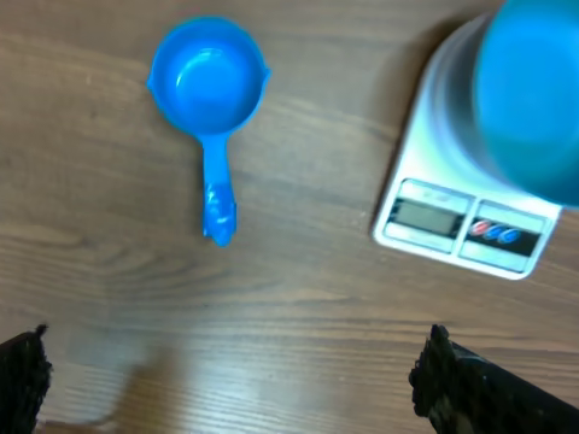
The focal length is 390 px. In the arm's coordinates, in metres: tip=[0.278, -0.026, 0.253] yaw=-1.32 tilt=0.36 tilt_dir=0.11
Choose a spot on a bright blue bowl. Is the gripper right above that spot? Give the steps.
Bright blue bowl: pixel (548, 89)
Where the gripper would land: (223, 233)
Error right in the picture ≈ 0.268 m
Error up in the picture ≈ 0.121 m
Picture right, in the arm's axes = (cos(yaw), sin(yaw)) = (cos(-1.32), sin(-1.32)) = (0.248, -0.969)
Picture up, in the arm's axes = (-sin(yaw), cos(yaw)) = (0.969, 0.248)
Move = error right · picture right + error up · picture up = 0.268 · (0.248, -0.969) + 0.121 · (0.969, 0.248) = (0.184, -0.230) m
Goal = tip + move = (0.278, -0.026) + (0.184, -0.230) = (0.462, -0.256) m
Distance to move = √(0.184² + (-0.230)²) = 0.295 m
Lined up (within 0.02 m)? 0.295 ≥ 0.02, so no
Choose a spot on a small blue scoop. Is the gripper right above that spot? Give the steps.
Small blue scoop: pixel (210, 72)
Where the gripper would land: (223, 233)
Error right in the picture ≈ -0.012 m
Error up in the picture ≈ 0.134 m
Picture right, in the arm's axes = (cos(yaw), sin(yaw)) = (cos(-1.32), sin(-1.32)) = (0.248, -0.969)
Picture up, in the arm's axes = (-sin(yaw), cos(yaw)) = (0.969, 0.248)
Move = error right · picture right + error up · picture up = -0.012 · (0.248, -0.969) + 0.134 · (0.969, 0.248) = (0.127, 0.045) m
Goal = tip + move = (0.278, -0.026) + (0.127, 0.045) = (0.405, 0.019) m
Distance to move = √(0.127² + 0.045²) = 0.135 m
Lined up (within 0.02 m)? 0.135 ≥ 0.02, so no
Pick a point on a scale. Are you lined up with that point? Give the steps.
Scale: pixel (460, 218)
Where the gripper would land: (223, 233)
Error right in the picture ≈ 0.211 m
Error up in the picture ≈ 0.011 m
Picture right, in the arm's axes = (cos(yaw), sin(yaw)) = (cos(-1.32), sin(-1.32)) = (0.248, -0.969)
Picture up, in the arm's axes = (-sin(yaw), cos(yaw)) = (0.969, 0.248)
Move = error right · picture right + error up · picture up = 0.211 · (0.248, -0.969) + 0.011 · (0.969, 0.248) = (0.063, -0.202) m
Goal = tip + move = (0.278, -0.026) + (0.063, -0.202) = (0.341, -0.228) m
Distance to move = √(0.063² + (-0.202)²) = 0.212 m
Lined up (within 0.02 m)? 0.212 ≥ 0.02, so no
